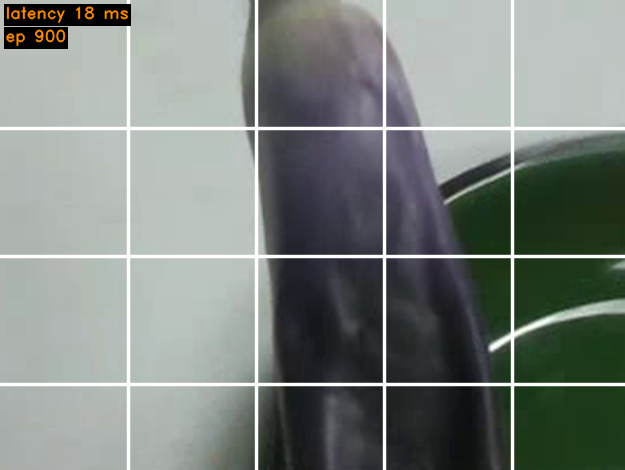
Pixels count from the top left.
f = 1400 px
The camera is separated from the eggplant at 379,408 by 160 millimeters.
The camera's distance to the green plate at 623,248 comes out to 382 millimeters.
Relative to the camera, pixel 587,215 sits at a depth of 376 millimeters.
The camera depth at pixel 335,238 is 167 millimeters.
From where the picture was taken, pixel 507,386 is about 364 millimeters away.
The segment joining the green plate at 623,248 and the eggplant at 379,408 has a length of 235 millimeters.
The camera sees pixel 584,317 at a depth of 378 millimeters.
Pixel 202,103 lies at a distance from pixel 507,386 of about 117 millimeters.
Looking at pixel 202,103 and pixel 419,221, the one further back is pixel 202,103.
